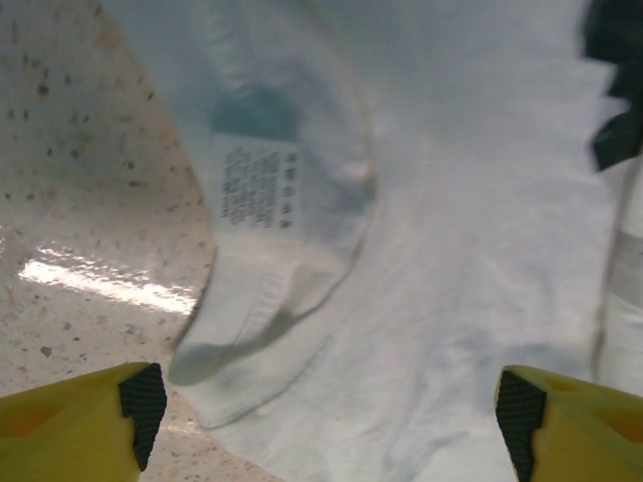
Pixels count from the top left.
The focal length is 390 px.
Tell me the up/down offset of the care label relative to the end effector's line of sight in the wrist image.
[A] down: 3.5 cm
[B] up: 3.5 cm
B

Is the white cloth at pixel (343, 353) within a radius of 5 cm around the gripper fingertips?
[A] Yes
[B] No
B

Measure the sideways offset of the care label from the jaws.
[A] right: 2.3 cm
[B] left: 2.3 cm
B

what's the forward distance to the care label from the fingertips along the gripper's axis
[A] 5.8 cm
[B] 11.6 cm
A

